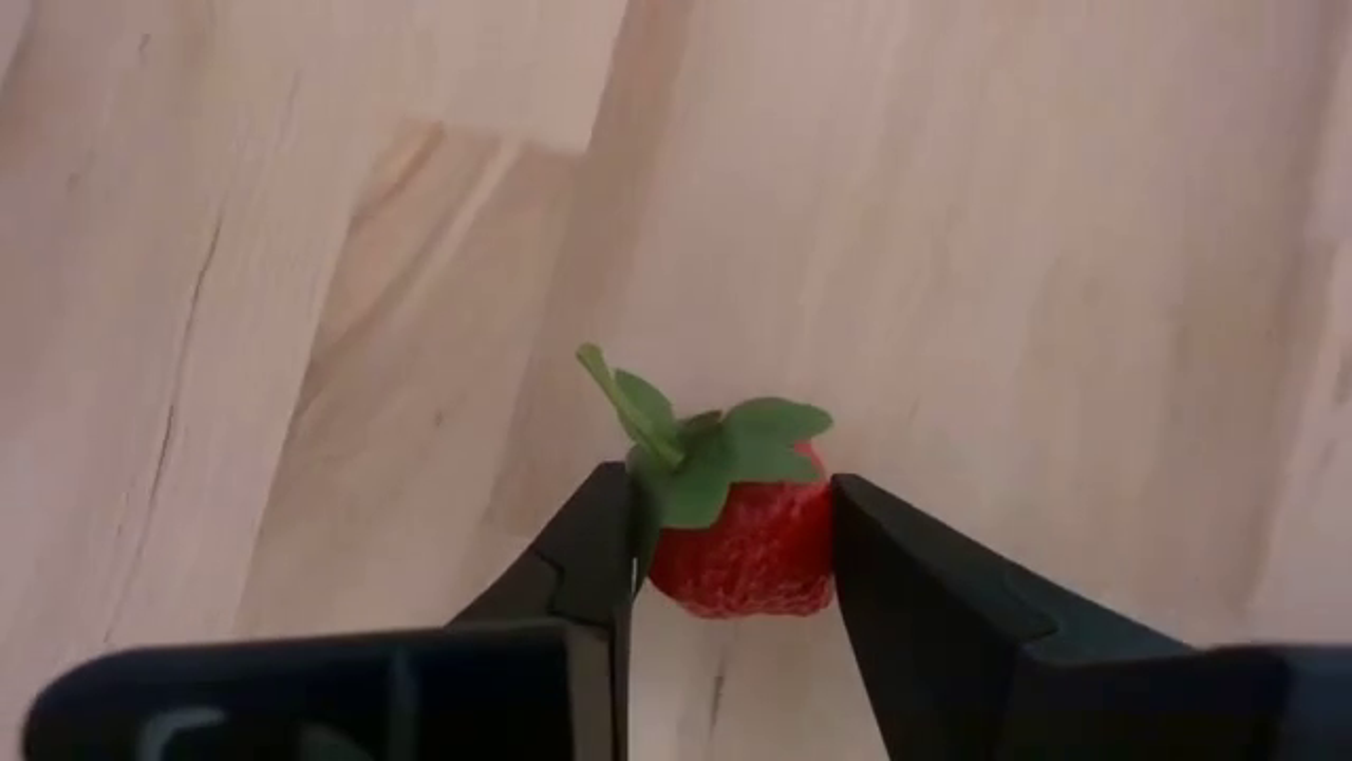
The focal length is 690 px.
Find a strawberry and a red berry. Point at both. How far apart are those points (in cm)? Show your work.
Strawberry: at (725, 466), depth ≈ 9.6 cm
Red berry: at (744, 567), depth ≈ 9.5 cm
Gap across the image ≈ 1.4 cm
Depth gap = 9.6 − 9.5 = 0.1 cm
Total distance = √(gap across the image² + depth gap²) = √(1.4² + 0.1²) = 1.4 cm
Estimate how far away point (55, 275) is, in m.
0.151
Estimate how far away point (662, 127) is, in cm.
14.2
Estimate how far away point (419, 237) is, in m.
0.144
